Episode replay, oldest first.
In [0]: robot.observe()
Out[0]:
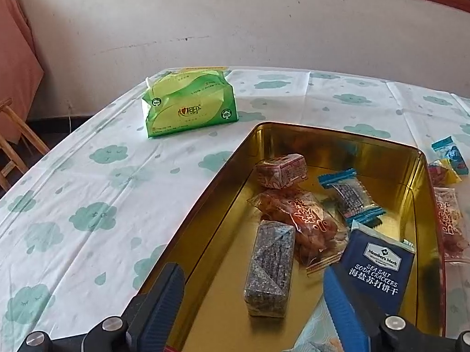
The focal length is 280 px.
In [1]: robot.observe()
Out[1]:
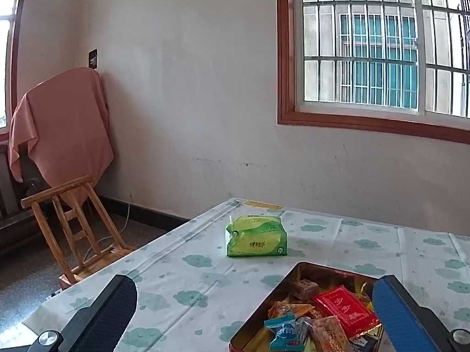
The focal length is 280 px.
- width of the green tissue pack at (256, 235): 132 millimeters.
